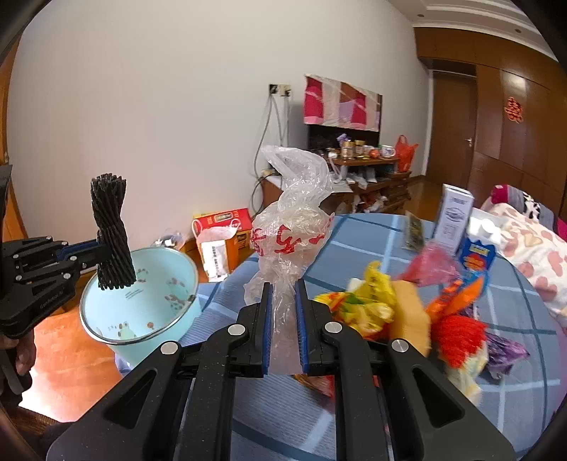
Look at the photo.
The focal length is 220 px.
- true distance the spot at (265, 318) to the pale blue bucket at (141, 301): 43.1 centimeters.
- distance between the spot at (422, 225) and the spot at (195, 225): 112.1 centimeters.
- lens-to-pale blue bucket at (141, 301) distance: 38.3 centimeters.
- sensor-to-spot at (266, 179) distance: 146.5 centimeters.
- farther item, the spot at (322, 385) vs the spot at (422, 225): The spot at (422, 225).
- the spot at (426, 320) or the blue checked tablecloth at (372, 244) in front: The spot at (426, 320).
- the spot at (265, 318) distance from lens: 8.5 centimeters.
